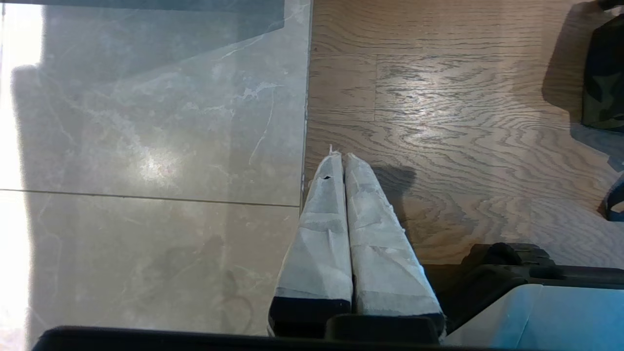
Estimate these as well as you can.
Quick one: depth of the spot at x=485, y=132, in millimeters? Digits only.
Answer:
596
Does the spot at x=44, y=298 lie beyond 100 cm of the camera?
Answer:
no
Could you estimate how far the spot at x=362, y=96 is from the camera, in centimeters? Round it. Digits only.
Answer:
60
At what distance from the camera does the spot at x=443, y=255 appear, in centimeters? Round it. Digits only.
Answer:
60
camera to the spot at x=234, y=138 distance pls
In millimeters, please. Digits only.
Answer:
605
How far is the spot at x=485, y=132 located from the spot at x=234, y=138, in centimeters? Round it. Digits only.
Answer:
48
